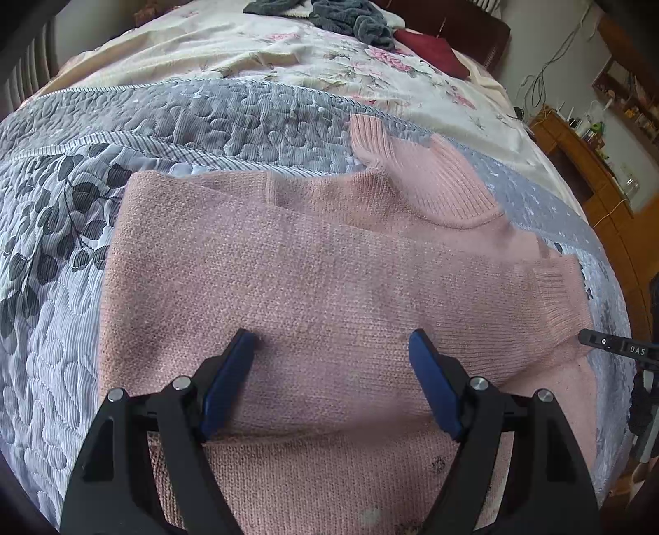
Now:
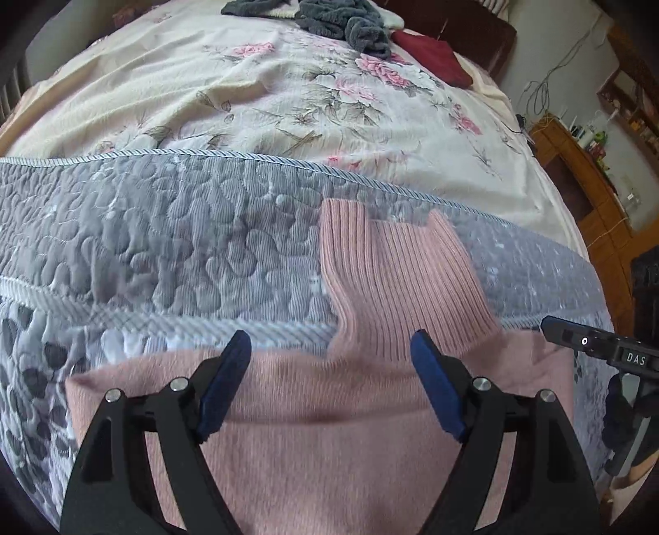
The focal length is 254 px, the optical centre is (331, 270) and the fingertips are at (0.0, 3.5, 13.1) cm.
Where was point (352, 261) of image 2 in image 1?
[375, 148]
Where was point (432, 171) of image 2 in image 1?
[432, 116]
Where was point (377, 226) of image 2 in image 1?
[391, 138]
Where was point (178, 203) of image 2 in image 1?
[249, 98]
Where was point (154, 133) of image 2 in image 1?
[221, 70]
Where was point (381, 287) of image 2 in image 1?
[399, 166]
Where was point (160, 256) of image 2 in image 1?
[234, 122]
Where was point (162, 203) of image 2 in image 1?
[237, 97]
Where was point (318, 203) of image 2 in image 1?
[347, 118]
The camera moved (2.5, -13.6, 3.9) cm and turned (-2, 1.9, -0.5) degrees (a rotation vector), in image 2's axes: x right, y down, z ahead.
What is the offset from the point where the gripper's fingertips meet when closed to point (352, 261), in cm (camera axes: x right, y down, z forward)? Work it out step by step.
Match in image 1: (375, 148)
Lens distortion: too large to triangulate
Estimated depth ≈ 21.2 cm
Right of the camera = (x − centre x) × depth ÷ focal length = (352 − 331) × 21.2 ÷ 254 = 1.8 cm
Down from the camera = (y − centre y) × depth ÷ focal length = (261 − 270) × 21.2 ÷ 254 = -0.8 cm
From the fingertips = (right, down, depth) − fingertips = (1.8, -0.8, 21.2) − (0.0, 3.5, 13.1) = (1.8, -4.3, 8.1) cm
Between the fingers? no
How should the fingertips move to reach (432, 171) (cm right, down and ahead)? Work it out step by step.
Match in image 1: (432, 116)
Lens distortion: too large to triangulate
Estimated depth ≈ 29.7 cm
Right of the camera ≈ 13.4 cm
Down from the camera ≈ -13.0 cm
From the fingertips = (right, down, depth) − fingertips = (13.4, -13.0, 29.7) − (0.0, 3.5, 13.1) = (13.4, -16.5, 16.6) cm
Between the fingers? no
